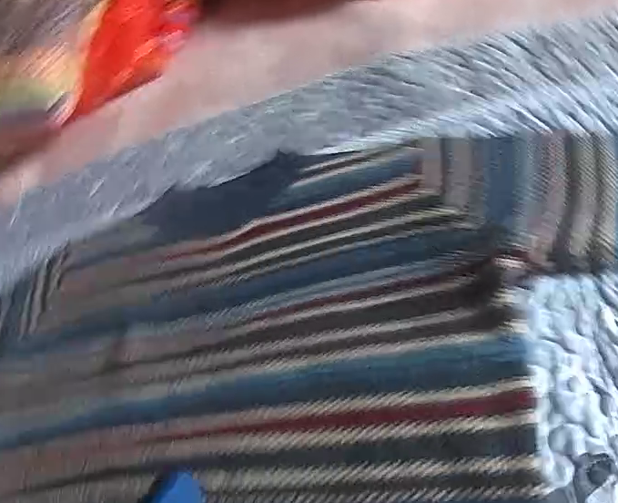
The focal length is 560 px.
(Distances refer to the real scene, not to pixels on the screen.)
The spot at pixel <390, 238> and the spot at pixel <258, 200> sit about 0.159m from each other.
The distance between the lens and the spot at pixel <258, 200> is 0.548m.
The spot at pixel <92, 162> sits 0.805m from the camera.
